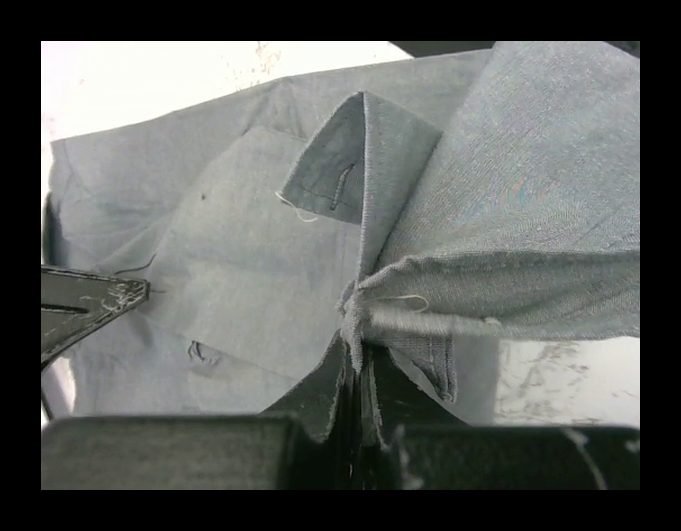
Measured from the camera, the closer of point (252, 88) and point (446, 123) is point (446, 123).
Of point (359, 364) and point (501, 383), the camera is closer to point (359, 364).
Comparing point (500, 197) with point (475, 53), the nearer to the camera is point (500, 197).
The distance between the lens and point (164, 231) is 35.5 cm.
